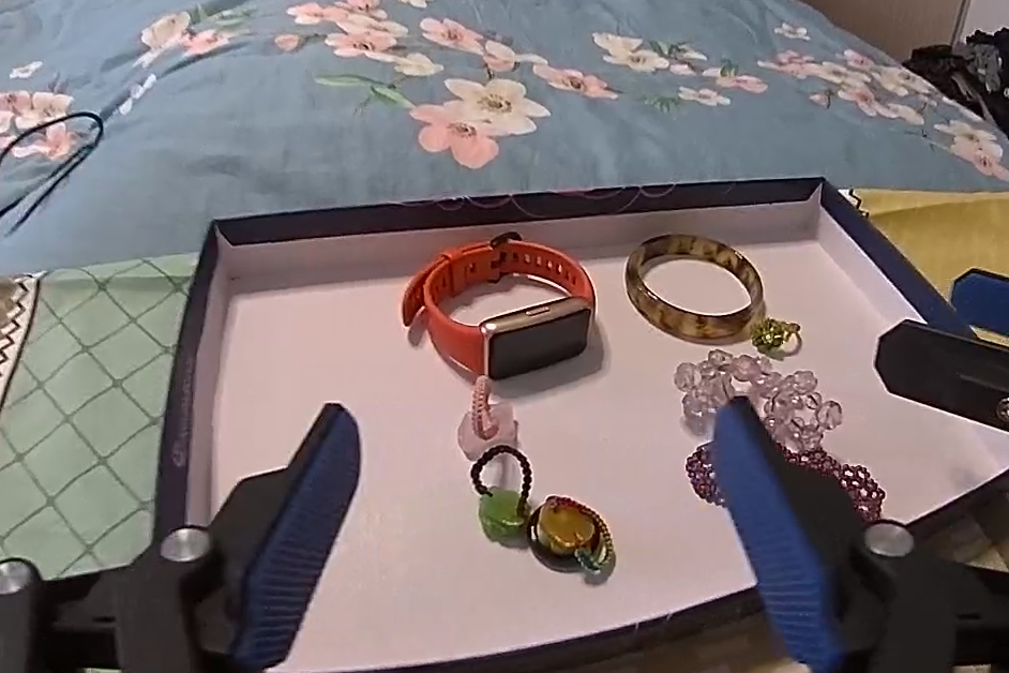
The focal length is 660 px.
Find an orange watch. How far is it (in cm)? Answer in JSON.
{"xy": [537, 337], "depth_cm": 23.3}
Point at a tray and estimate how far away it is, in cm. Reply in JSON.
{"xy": [292, 322], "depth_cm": 25.0}
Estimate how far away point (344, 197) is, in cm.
45.0
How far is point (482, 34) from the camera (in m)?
0.786
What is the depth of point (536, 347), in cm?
23.6
